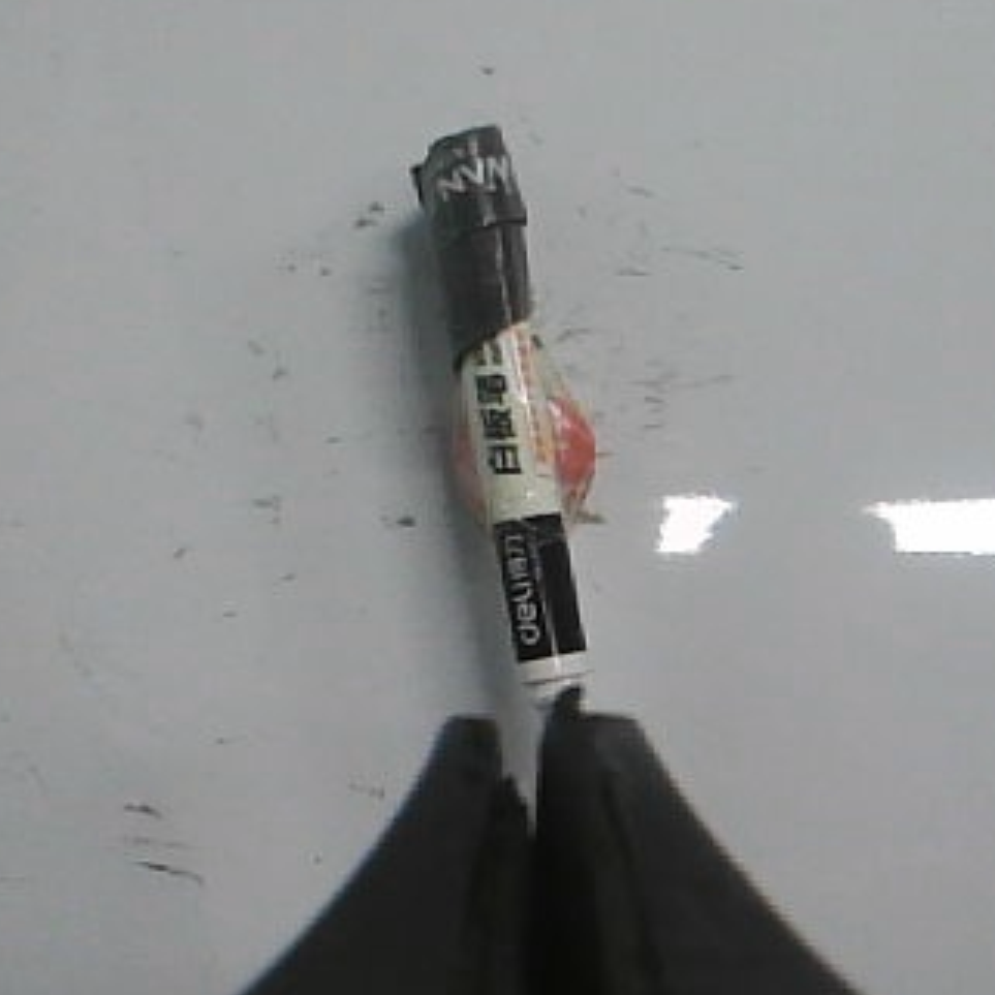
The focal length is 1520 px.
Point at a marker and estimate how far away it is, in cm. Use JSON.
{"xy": [466, 184], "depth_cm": 30.2}
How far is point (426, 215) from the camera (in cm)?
31.0
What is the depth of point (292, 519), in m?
0.324
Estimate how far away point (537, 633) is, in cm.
29.4
